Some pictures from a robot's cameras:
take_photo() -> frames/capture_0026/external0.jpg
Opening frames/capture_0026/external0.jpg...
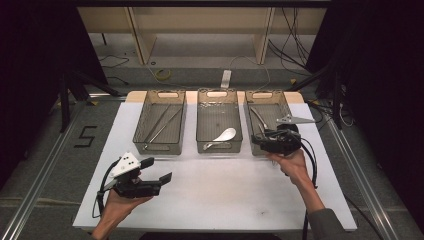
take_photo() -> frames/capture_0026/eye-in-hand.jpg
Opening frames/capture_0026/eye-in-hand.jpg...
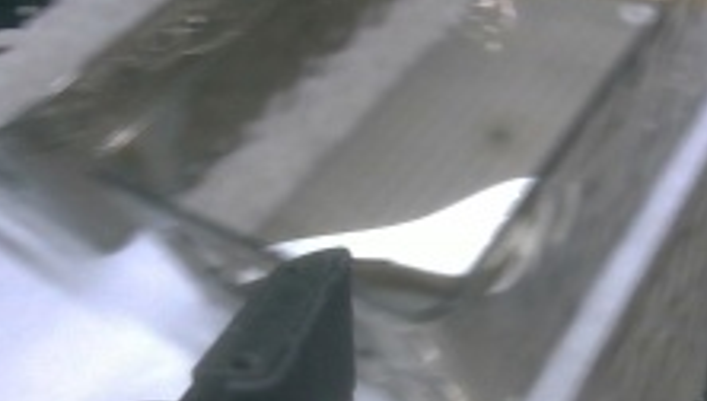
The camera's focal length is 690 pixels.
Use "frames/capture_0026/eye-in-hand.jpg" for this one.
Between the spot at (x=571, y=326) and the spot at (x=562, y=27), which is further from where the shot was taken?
the spot at (x=562, y=27)

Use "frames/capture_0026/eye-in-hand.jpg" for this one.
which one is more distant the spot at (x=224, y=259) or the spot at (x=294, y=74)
the spot at (x=294, y=74)

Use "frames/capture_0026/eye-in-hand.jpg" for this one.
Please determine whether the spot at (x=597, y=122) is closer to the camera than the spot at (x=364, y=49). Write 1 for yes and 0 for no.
1

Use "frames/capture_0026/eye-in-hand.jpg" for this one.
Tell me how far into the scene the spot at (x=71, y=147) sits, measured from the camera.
about 12.3 in

